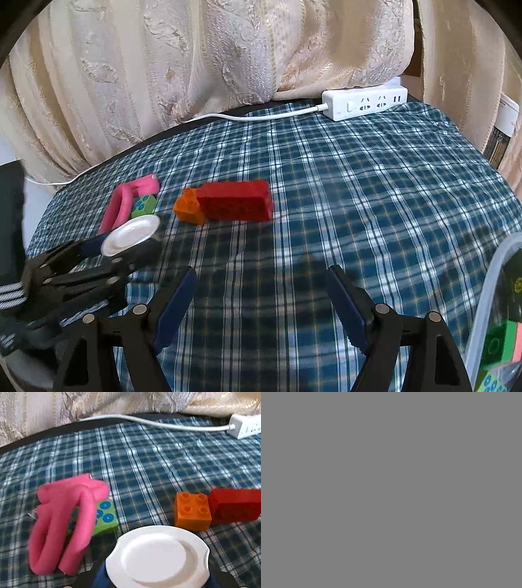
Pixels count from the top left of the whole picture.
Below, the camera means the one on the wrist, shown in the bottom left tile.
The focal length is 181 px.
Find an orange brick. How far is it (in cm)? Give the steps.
Position in the image: (193, 511)
Edges: (174, 512), (210, 512)
Size in the image = 210 - 174 = 36 px
Physical size ≈ 3.3 cm
Distance from the camera = focal length × physical size / size in the image = 181 × 3.3 / 36 = 16.6 cm
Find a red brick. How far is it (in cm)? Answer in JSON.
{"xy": [238, 505], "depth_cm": 15.9}
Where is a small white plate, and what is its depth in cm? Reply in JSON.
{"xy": [157, 564], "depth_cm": 10.6}
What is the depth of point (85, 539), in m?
0.132
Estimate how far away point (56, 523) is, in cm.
12.4
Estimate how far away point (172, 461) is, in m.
0.238
